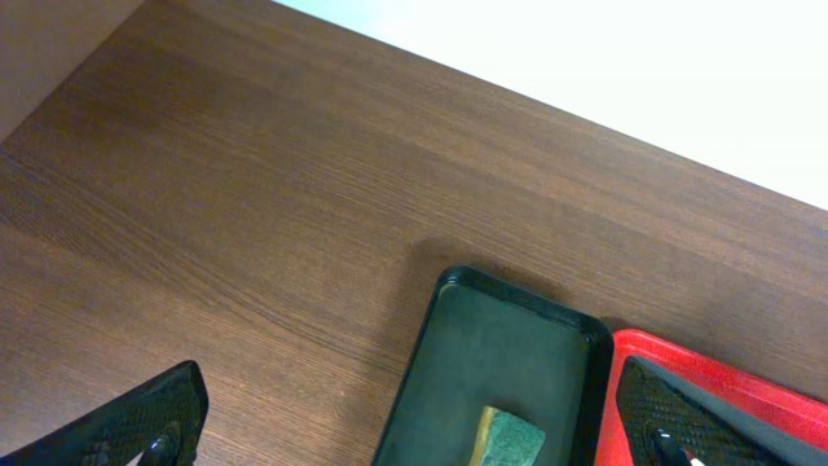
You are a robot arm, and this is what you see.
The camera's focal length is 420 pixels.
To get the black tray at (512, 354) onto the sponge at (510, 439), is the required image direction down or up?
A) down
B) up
A) down
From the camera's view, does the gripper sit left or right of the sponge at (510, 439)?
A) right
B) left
B) left
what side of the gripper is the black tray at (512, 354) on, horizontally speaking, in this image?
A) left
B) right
B) right
